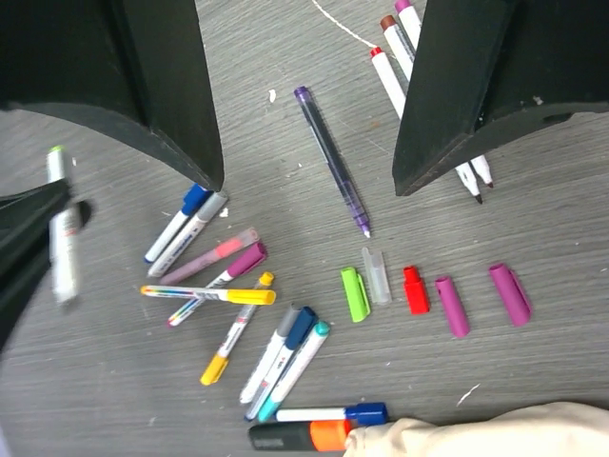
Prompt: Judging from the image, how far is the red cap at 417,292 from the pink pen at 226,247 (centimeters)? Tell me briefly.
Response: Around 16 cm.

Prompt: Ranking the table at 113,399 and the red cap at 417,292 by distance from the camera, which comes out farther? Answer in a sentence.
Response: The table is further away.

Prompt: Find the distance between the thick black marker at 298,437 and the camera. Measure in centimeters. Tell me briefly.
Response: About 33 cm from the camera.

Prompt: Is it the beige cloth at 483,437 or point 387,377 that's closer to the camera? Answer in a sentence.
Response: The beige cloth at 483,437 sits closer.

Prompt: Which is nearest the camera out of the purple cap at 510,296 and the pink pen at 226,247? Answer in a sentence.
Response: That's the purple cap.

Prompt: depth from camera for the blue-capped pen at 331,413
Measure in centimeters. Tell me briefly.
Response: About 32 cm.

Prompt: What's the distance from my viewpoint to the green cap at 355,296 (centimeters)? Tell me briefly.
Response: Roughly 28 cm.

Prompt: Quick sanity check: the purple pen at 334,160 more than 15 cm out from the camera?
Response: Yep.

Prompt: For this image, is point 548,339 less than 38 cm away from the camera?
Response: Yep.

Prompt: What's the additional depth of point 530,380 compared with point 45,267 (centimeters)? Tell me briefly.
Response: Looks like 7 cm.

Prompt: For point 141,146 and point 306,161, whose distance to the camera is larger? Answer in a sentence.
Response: I'd go with point 306,161.

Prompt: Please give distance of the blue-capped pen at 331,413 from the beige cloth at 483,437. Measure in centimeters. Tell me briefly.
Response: Looks like 12 cm.

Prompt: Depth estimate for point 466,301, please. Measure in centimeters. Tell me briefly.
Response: Estimated at 26 cm.

